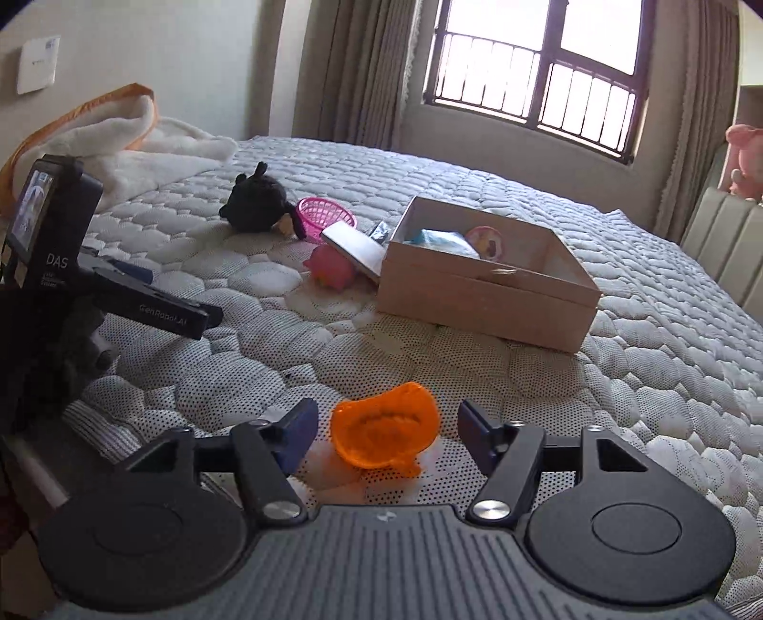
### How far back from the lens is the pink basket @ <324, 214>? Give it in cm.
Approximately 44.6 cm.

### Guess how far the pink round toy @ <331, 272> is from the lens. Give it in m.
That's 0.338 m.

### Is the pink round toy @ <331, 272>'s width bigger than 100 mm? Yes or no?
no

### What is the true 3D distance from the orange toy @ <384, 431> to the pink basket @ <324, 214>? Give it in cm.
33.6 cm

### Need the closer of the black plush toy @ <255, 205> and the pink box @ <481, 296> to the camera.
It's the pink box.

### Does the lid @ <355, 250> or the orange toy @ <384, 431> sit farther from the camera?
The lid is further away.

